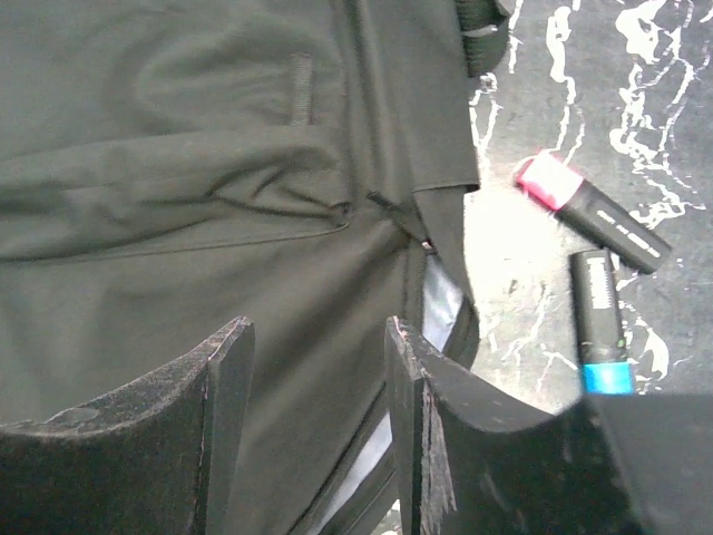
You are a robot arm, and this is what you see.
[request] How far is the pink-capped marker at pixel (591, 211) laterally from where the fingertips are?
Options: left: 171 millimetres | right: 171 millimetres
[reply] right: 171 millimetres
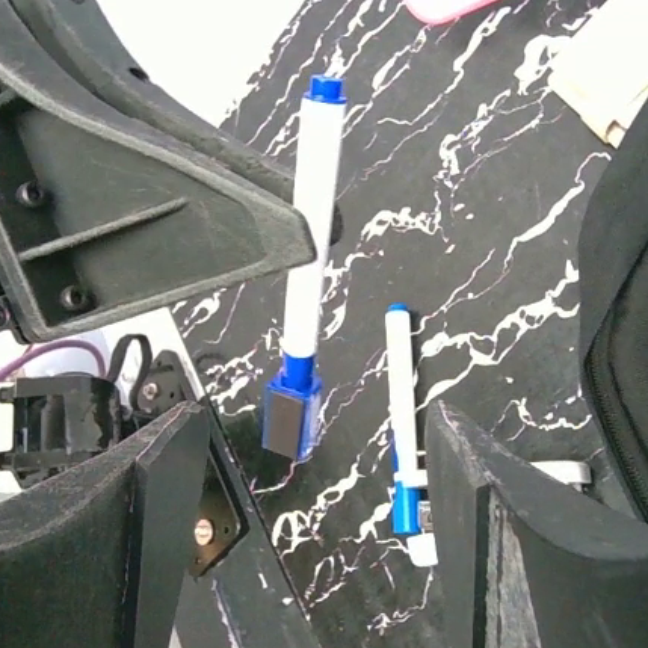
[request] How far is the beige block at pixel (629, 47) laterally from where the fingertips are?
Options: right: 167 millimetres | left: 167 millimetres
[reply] right: 167 millimetres
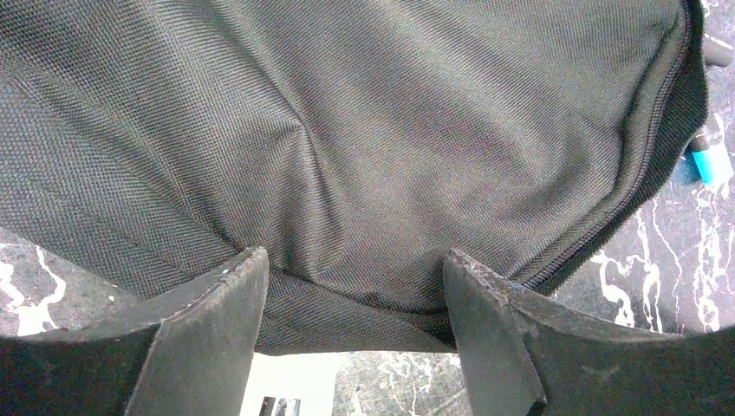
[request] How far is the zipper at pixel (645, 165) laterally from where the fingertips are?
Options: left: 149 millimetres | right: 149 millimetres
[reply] right: 149 millimetres
